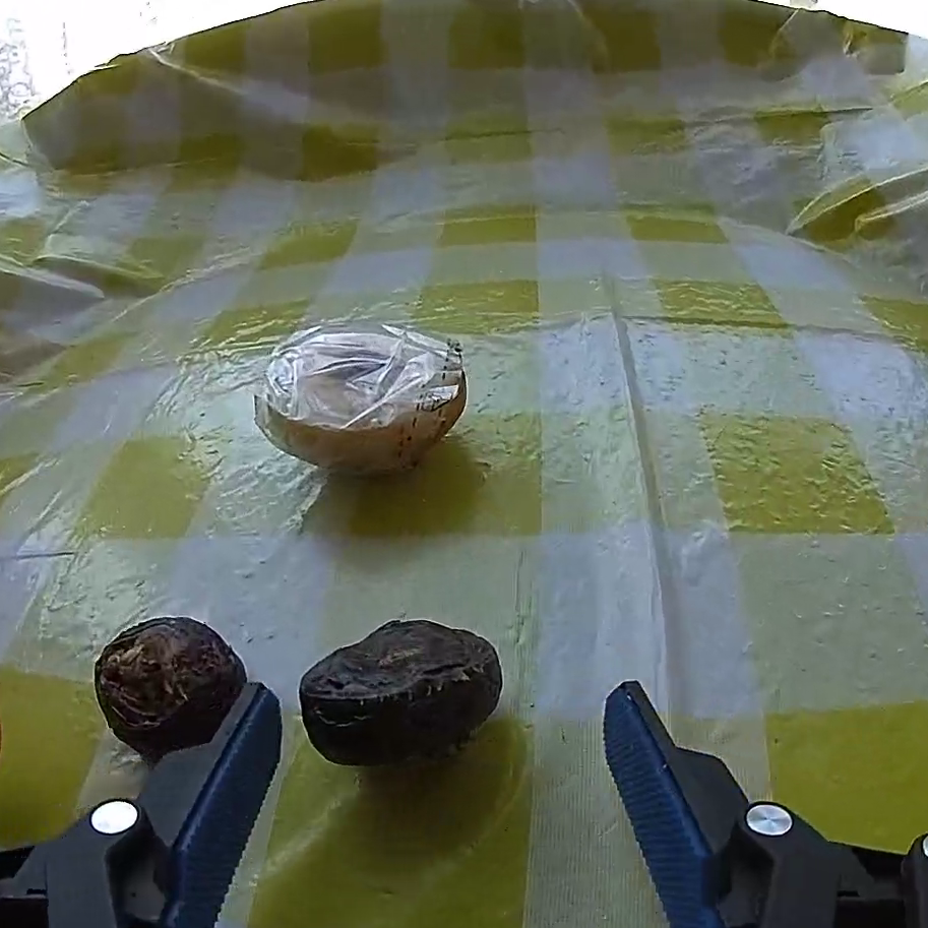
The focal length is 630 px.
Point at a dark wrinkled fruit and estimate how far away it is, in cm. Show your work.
Position in the image: (401, 692)
Endpoints: (298, 701), (502, 683)
Apparent size = √((502 − 298)² + (701 − 683)²) = 205 px
Actual size ≈ 4.0 cm
Depth = focal length × actual size / apparent size = 630 × 4.0 / 205 = 12.3 cm
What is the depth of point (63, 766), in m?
0.141
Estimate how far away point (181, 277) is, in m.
0.366
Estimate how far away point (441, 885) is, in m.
0.114
